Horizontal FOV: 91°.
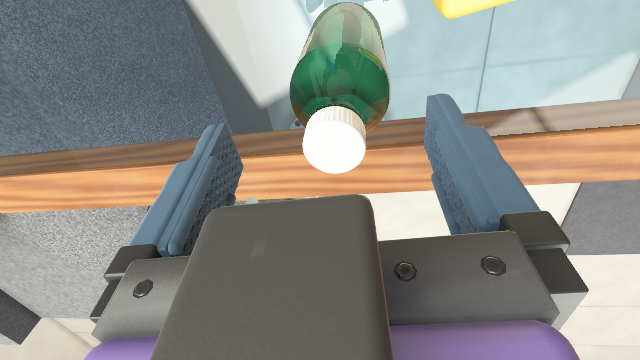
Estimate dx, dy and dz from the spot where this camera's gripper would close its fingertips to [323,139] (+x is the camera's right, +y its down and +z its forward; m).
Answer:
(-0.002, 0.003, -0.002)

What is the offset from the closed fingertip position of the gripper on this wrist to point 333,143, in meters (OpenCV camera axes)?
(0.003, 0.005, -0.001)

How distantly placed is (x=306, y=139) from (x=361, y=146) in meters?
0.03

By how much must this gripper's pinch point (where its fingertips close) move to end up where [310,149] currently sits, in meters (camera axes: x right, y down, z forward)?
(-0.008, 0.007, 0.003)

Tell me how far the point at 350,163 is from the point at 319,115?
0.03 m

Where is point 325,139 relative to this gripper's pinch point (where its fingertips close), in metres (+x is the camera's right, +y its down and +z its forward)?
(-0.001, 0.003, -0.002)

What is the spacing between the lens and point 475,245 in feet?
0.23

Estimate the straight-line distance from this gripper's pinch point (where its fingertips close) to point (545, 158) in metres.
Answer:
0.31

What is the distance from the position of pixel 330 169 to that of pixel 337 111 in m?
0.03

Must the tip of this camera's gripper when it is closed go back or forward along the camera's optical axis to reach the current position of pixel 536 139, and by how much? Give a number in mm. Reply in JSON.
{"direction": "forward", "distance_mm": 180}

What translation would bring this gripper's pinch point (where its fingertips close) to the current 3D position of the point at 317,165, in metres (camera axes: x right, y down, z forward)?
(-0.005, 0.015, 0.009)

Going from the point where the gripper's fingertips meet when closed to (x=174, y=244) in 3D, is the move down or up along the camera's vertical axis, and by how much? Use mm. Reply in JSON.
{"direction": "down", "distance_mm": 43}

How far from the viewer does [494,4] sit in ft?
0.74

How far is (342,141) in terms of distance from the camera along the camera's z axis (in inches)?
6.09

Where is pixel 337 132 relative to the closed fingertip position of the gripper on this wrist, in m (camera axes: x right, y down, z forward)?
(0.005, 0.000, -0.005)

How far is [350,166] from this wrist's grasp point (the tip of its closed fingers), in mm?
21

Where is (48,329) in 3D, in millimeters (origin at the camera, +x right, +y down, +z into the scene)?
(-2243, 1235, 2608)

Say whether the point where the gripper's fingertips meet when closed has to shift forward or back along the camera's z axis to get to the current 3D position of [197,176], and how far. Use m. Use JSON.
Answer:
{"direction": "back", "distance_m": 0.033}

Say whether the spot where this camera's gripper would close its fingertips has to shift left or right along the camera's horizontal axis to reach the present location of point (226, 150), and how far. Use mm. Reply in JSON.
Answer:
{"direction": "left", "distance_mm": 47}

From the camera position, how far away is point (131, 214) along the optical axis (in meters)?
0.99
